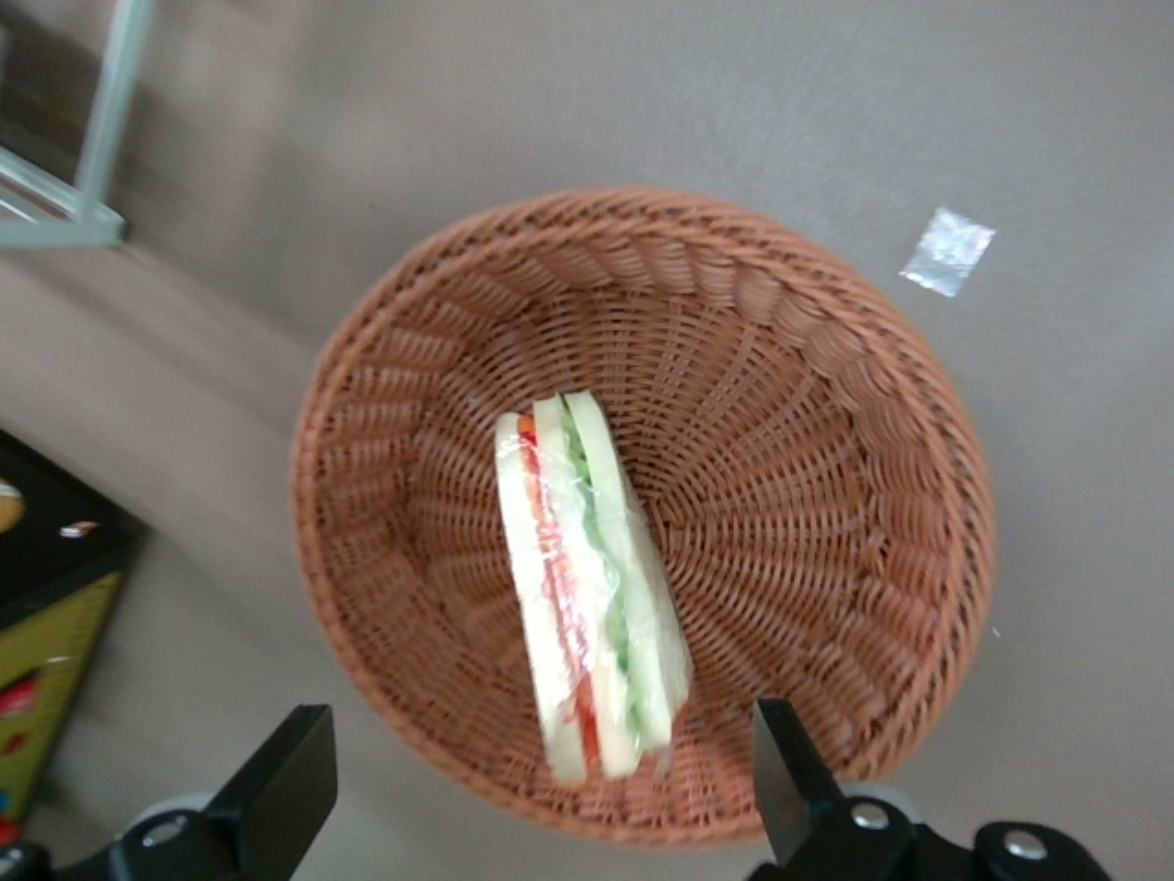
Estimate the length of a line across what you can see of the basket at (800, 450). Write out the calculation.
Physical span ≈ 28.8 cm
Opposite edges: (341, 663), (938, 364)
Span in the image = √((938 − 341)² + (663 − 364)²) = 668 px
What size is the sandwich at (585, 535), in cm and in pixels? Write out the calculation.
Physical span ≈ 15.0 cm
Opposite edges: (560, 395), (629, 774)
Span in the image = √((629 − 560)² + (774 − 395)²) = 385 px
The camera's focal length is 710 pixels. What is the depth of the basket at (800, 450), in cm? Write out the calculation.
Distance = focal length × physical span ÷ span in the image = 710 × 28.8 ÷ 668 = 30.6 cm
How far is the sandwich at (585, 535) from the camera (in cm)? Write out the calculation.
Distance = focal length × physical span ÷ span in the image = 710 × 15.0 ÷ 385 = 27.7 cm
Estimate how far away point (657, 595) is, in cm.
27.4
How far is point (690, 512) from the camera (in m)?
0.329
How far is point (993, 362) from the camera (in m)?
0.300
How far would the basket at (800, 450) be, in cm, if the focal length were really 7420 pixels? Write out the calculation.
Distance = focal length × physical span ÷ span in the image = 7420 × 28.8 ÷ 668 = 319.9 cm
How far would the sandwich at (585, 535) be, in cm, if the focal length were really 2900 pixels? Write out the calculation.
Distance = focal length × physical span ÷ span in the image = 2900 × 15.0 ÷ 385 = 113.0 cm
